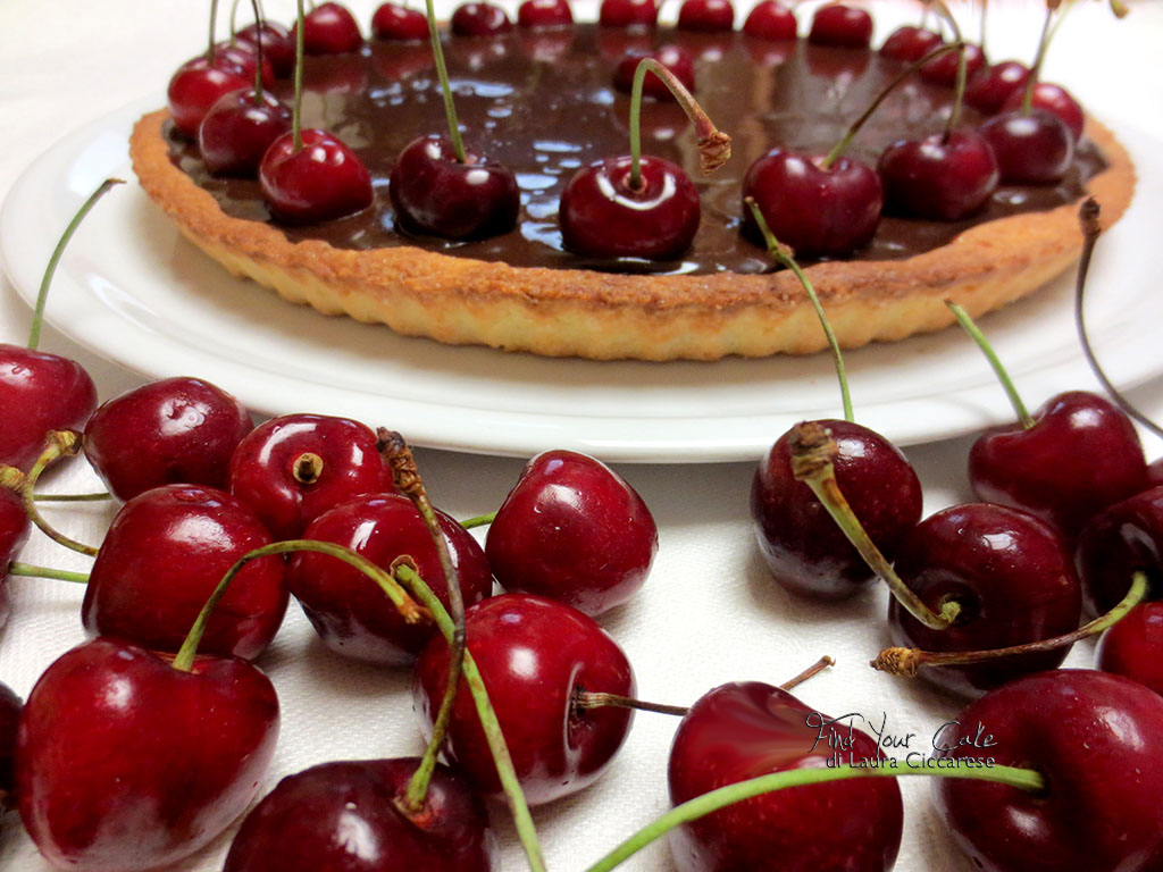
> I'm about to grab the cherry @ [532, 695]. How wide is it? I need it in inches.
Close to 1.1 in.
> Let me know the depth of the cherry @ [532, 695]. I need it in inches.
8.0 in.
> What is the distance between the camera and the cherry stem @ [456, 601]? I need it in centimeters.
About 18.9 cm.
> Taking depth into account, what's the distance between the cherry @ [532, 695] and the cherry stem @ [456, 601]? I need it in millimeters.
Looks like 23 mm.
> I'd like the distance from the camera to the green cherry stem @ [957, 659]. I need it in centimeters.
Roughly 20.9 cm from the viewpoint.
